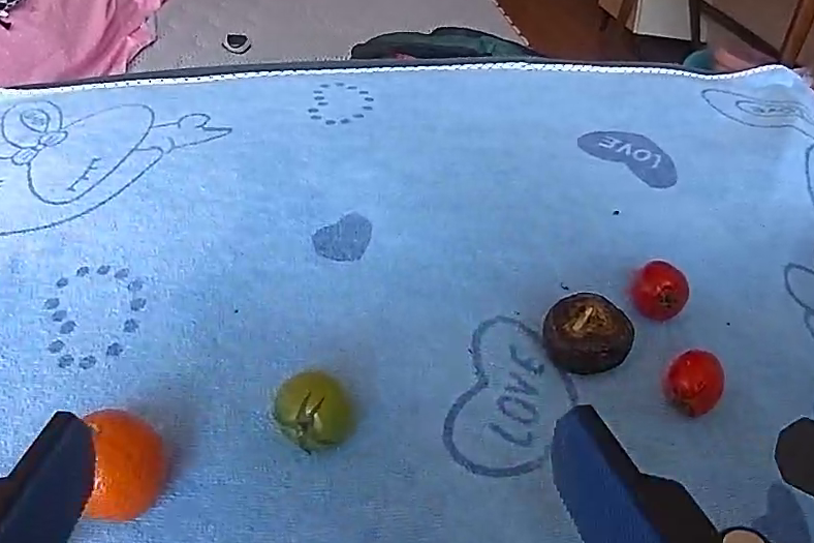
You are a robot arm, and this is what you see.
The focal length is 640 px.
The green fruit at (309, 405) lies, in relation to the orange at (131, 465), on the right side of it in the image.
In image terms, the vertical direction the orange at (131, 465) must move to reach the dark brown fruit at (585, 331) is up.
For it to be horizontally centred in the picture, the dark brown fruit at (585, 331) would have to travel to the left.
